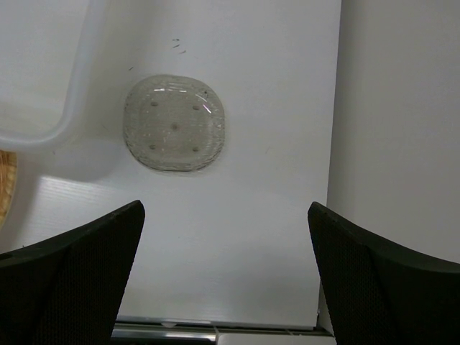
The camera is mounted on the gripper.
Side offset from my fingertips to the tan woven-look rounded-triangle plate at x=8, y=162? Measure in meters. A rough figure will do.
0.26 m to the left
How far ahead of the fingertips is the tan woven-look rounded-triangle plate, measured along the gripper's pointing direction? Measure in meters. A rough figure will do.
0.14 m
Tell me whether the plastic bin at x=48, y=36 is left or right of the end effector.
left
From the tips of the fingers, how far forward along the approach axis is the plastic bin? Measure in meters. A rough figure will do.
0.30 m
